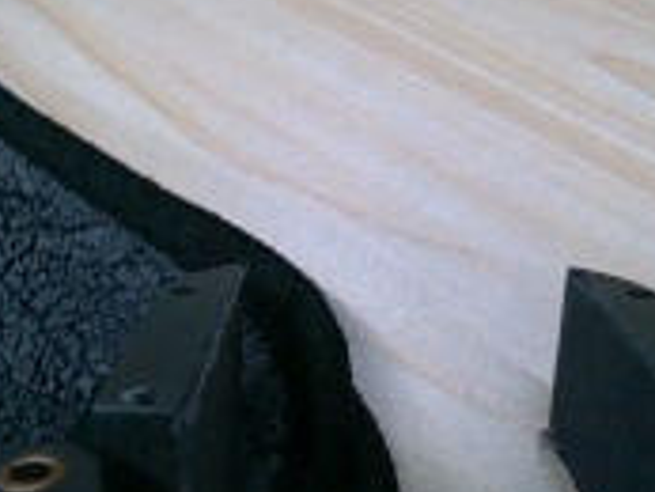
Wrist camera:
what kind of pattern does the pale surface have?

it has a light wood grain with soft, wavy streaks.

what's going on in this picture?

it's a close-up of a dark, fuzzy mat or cloth with a black edge lying on a pale wood-look surface, with two dark gripper fingers at the bottom.

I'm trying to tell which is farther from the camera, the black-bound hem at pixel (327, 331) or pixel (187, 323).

the black-bound hem at pixel (327, 331)

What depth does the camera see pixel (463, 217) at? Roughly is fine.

13 cm

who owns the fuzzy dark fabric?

i can't tell who owns it from the photo.

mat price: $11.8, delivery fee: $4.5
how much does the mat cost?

the mat costs $11.8.

